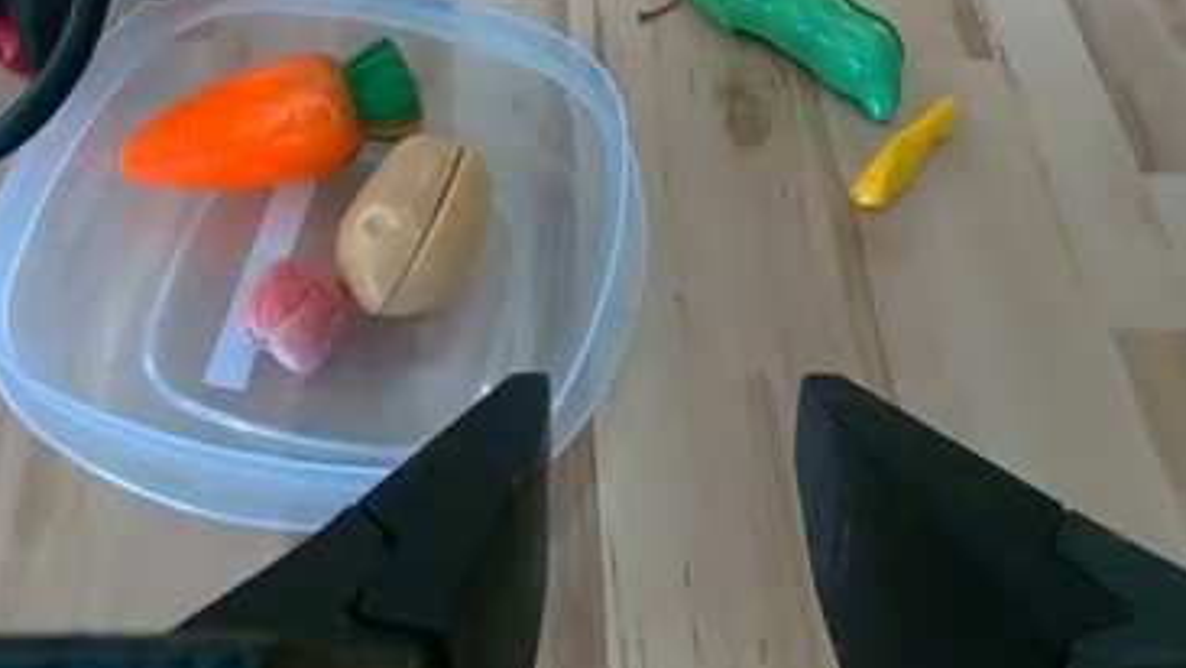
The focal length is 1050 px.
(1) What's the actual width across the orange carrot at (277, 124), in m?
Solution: about 0.036 metres
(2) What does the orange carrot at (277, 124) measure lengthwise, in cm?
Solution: about 8.6 centimetres
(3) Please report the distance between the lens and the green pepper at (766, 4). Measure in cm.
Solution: about 38.8 centimetres
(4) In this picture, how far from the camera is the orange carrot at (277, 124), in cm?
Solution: about 30.5 centimetres
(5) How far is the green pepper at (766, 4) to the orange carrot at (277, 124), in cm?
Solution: about 18.5 centimetres
